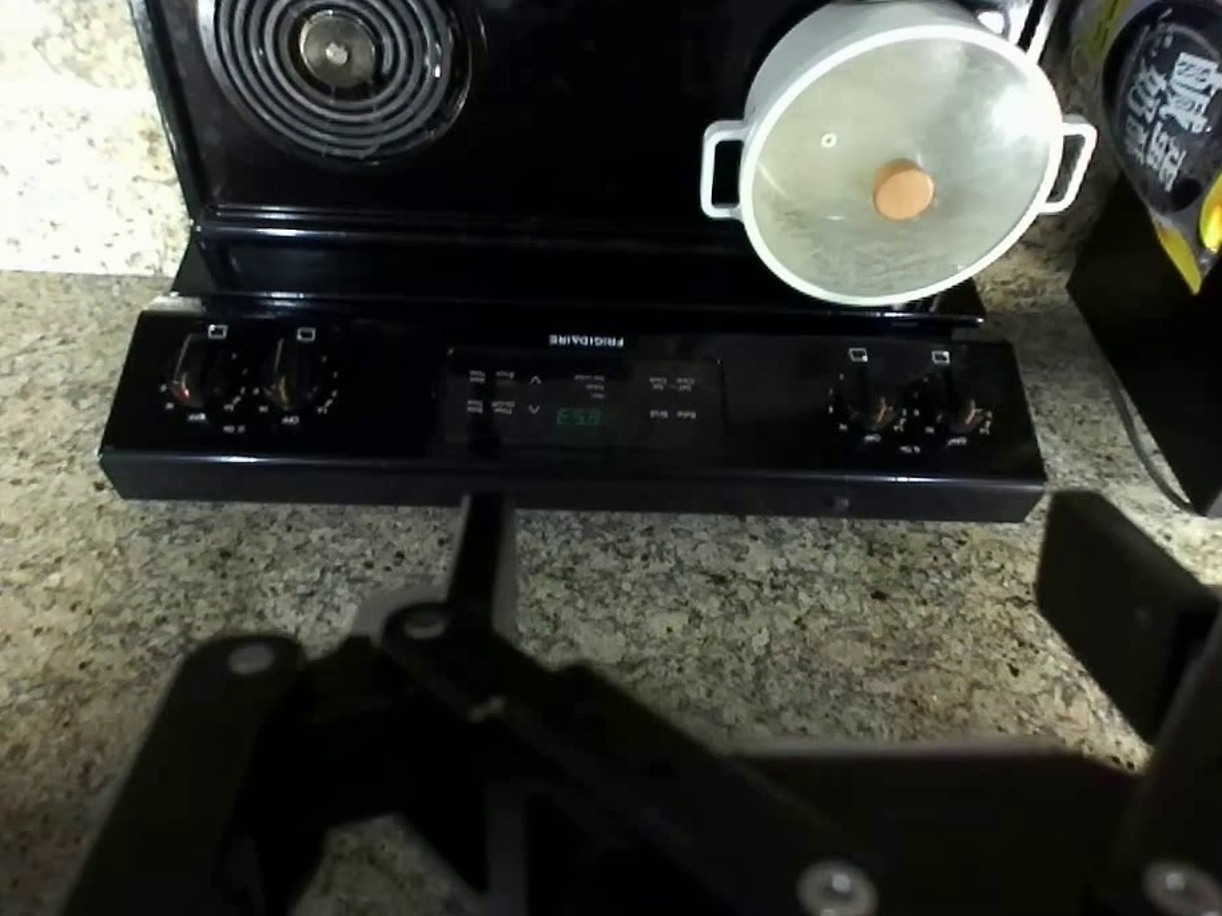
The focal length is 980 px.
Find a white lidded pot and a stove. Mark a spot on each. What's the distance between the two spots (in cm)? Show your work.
White lidded pot: at (835, 222), depth ≈ 81.7 cm
Stove: at (569, 410), depth ≈ 81.8 cm
Gap across the image ≈ 27.2 cm
Depth gap = 81.8 − 81.7 = 0.1 cm
Straight-line distance = √(gap across the image² + depth gap²) = √(27.2² + 0.1²) = 27.2 cm
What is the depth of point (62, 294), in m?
1.02
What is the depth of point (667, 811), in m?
0.08
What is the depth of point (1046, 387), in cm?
99.1
